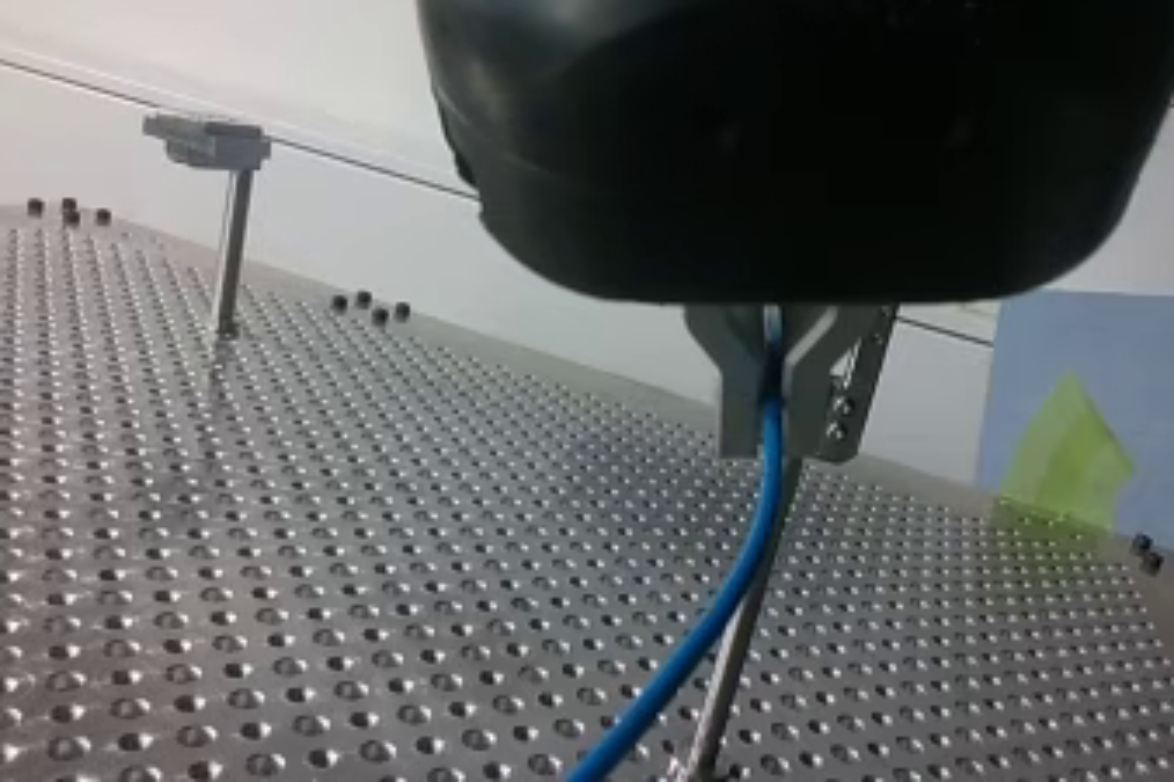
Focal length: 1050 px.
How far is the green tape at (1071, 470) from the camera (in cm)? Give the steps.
Real span: about 6.7 cm
Edge pixels: (1026, 431), (1129, 471)
Span in the image = sqrt((1129 - 1026)^2 + (471 - 431)^2) = 110 px
Distance = focal length * real span / span in the image = 1050 * 6.7 / 110 = 64.0 cm
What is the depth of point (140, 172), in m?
1.293
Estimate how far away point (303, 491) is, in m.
0.420
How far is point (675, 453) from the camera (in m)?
0.586
